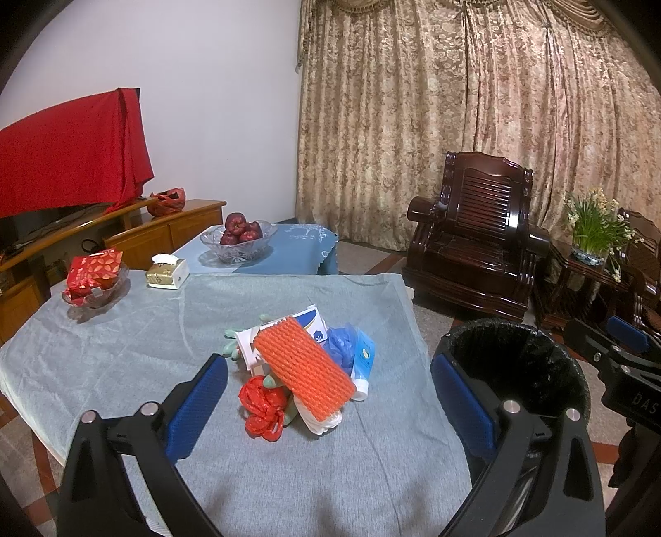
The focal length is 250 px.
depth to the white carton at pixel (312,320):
38.2cm
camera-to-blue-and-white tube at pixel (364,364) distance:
38.6cm
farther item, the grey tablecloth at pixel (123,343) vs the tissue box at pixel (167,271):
The tissue box
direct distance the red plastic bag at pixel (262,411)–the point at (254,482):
9.7cm
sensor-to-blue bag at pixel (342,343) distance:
35.9cm
